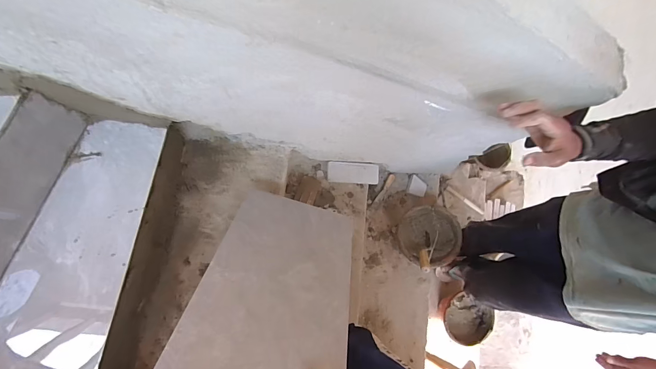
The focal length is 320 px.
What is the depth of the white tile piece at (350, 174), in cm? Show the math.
Edges: (327, 171), (379, 174)
True size ≈ 19.9 cm
Size in the image = sqrt((379 - 327)^2 + (174 - 171)^2) = 52 px
Distance = focal length * true size / size in the image = 320 * 19.9 / 52 = 122.5 cm
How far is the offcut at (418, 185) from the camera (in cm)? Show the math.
Edges: (416, 174), (409, 193)
True size ≈ 9.0 cm
Size in the image = sqrt((416 - 409)^2 + (193 - 174)^2) = 20 px
Distance = focal length * true size / size in the image = 320 * 9.0 / 20 = 144.0 cm
